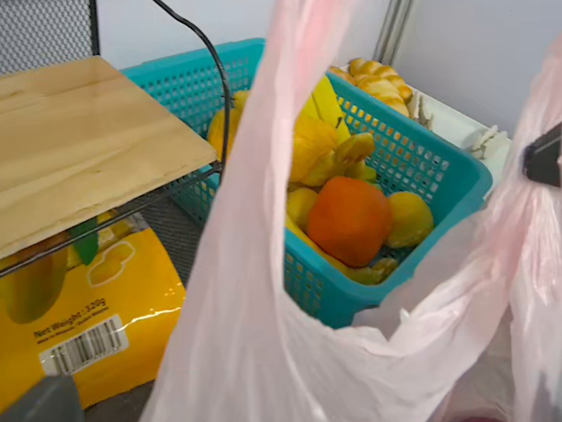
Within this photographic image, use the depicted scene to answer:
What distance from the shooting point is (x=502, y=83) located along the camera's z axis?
77.3 cm

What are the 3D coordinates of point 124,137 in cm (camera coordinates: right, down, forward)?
(-10.3, -4.7, 31.8)

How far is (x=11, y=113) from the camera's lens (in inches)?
12.32

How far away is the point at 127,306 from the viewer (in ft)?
1.07

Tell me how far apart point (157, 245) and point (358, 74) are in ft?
1.86

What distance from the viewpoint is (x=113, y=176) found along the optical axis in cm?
29.0

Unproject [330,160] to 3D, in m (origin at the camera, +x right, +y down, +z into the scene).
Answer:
(0.052, -0.051, 0.487)

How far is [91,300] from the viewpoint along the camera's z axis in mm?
324

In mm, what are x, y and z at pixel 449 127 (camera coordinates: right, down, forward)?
(277, -131, 766)

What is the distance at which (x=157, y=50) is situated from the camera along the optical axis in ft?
1.85

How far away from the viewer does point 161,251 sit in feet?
1.15

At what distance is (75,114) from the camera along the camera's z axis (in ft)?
1.06

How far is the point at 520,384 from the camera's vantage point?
100 millimetres
